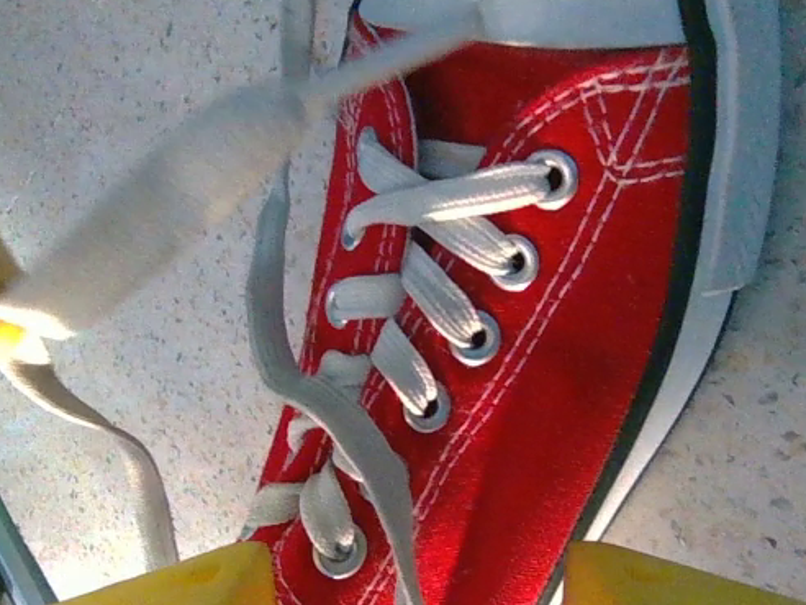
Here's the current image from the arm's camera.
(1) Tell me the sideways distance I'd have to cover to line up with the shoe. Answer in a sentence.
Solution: It comes to 2.2 cm to the right.
